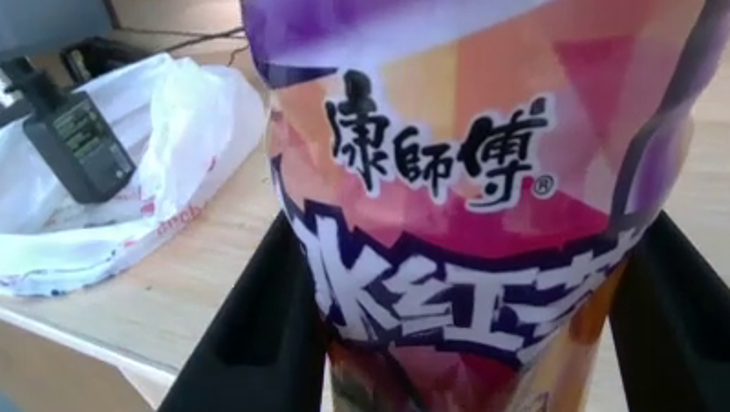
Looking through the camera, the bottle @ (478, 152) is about 6.4 cm away.
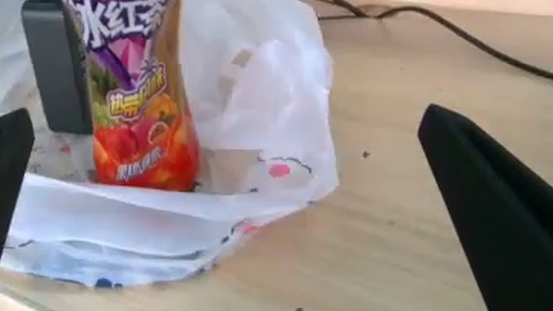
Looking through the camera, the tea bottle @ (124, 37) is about 23.4 cm away.
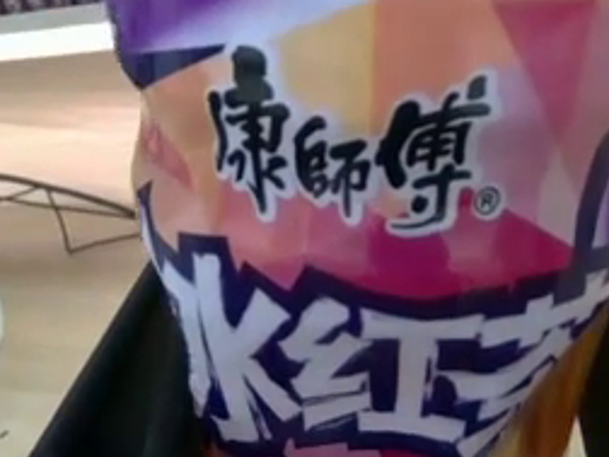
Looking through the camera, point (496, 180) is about 7.0 cm away.
